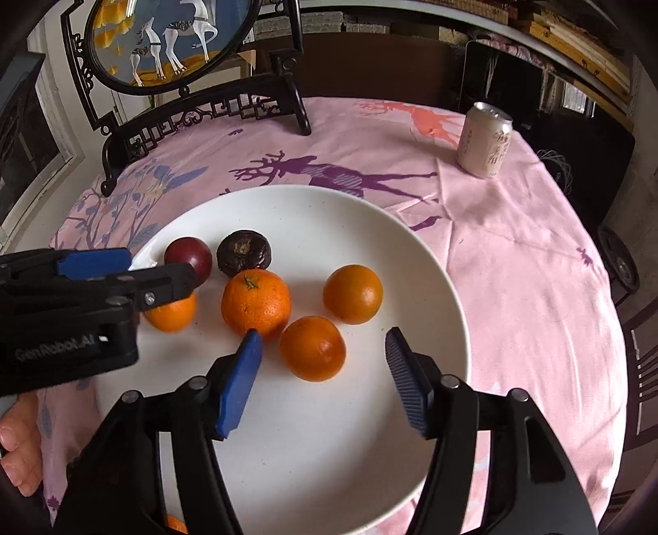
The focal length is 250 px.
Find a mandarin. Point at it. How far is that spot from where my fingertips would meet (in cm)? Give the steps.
Where the fingertips would meet: at (328, 339), depth ≈ 12.9 cm
Mandarin: at (257, 298), depth ≈ 13.8 cm
Ahead = object depth - fingertip depth = 13.8 - 12.9 = 0.9 cm
Right of the fingertips ≈ -4.0 cm
Down from the fingertips ≈ -2.0 cm
Straight-line distance = √(ahead² + right² + down²) = √(0.9² + (-4.0)² + (-2.0)²) = 4.6 cm
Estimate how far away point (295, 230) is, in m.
0.203
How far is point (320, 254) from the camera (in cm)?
19.4
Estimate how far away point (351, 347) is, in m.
0.155
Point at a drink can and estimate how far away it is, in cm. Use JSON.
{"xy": [485, 138], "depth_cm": 22.5}
